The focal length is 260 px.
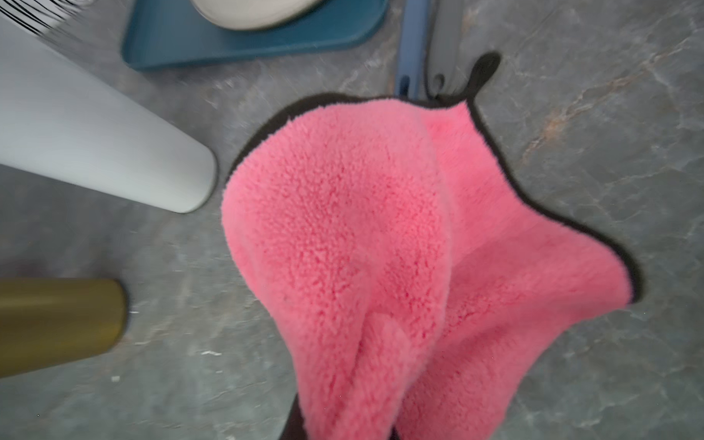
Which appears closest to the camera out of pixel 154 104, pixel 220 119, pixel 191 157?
pixel 191 157

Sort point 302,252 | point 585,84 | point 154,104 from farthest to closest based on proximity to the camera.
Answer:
point 154,104
point 585,84
point 302,252

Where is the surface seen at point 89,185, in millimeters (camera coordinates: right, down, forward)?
(-175, -22, 162)

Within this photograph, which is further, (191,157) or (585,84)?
(191,157)

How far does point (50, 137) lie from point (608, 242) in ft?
1.03

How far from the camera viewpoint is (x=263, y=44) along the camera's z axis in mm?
241

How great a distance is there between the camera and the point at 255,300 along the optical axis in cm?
20.2

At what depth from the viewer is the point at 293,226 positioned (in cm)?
8.3

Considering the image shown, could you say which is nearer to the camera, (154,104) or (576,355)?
(576,355)

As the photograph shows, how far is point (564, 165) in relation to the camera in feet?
0.56

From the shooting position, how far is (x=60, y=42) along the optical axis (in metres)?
0.35

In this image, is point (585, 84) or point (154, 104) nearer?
point (585, 84)

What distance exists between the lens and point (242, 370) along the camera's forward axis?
19.4cm

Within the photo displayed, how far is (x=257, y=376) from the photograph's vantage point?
0.19 meters

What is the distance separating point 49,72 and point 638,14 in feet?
1.15

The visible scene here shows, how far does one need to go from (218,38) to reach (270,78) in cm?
8.1

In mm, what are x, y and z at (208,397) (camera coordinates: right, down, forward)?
(-112, 129, 196)

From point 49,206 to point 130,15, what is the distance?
0.23 m

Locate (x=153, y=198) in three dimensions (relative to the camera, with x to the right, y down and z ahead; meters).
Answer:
(-0.159, -0.016, 0.197)

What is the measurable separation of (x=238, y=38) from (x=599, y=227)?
325 mm

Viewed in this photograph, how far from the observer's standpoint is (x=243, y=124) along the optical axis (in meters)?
0.24

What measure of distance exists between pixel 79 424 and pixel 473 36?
452 millimetres

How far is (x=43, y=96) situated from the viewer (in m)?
0.12
